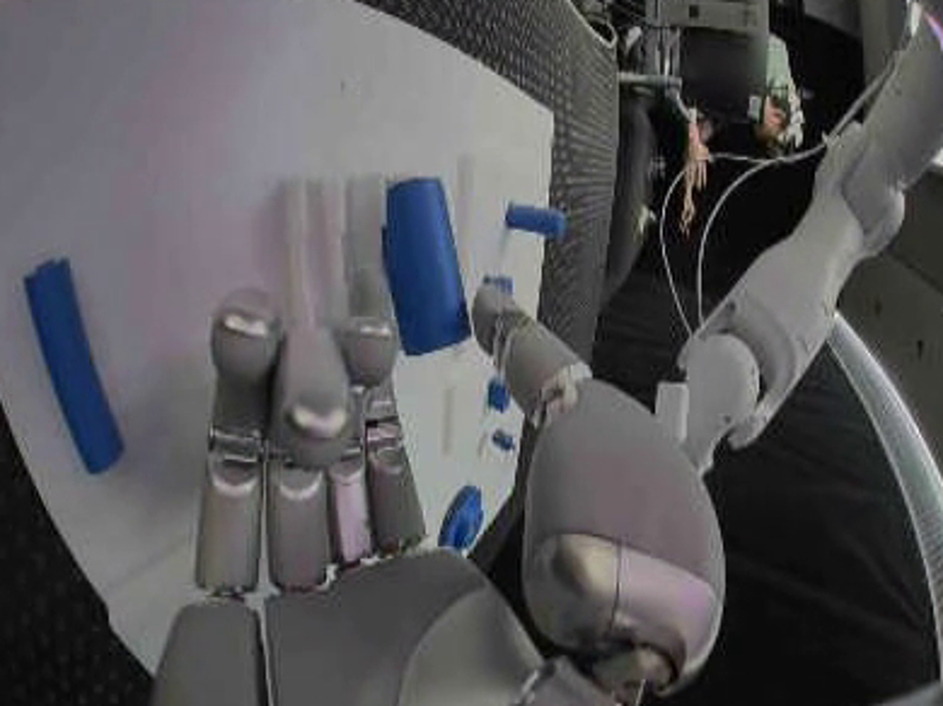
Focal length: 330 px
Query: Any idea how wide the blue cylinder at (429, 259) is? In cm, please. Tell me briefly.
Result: 2.9 cm
